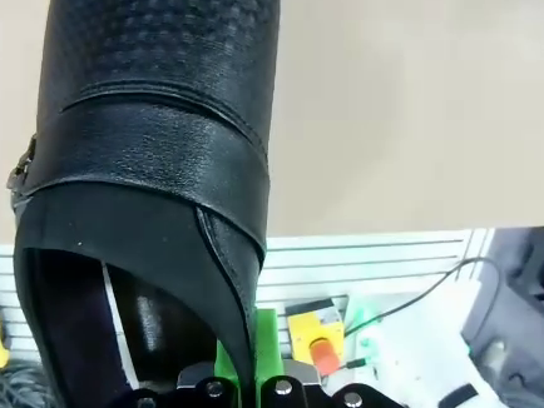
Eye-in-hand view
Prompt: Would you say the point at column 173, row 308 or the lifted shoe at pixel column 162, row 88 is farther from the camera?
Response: the point at column 173, row 308

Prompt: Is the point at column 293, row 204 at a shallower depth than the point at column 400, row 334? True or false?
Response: true

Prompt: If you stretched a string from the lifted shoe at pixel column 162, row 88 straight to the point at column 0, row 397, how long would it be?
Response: It's about 0.73 m.

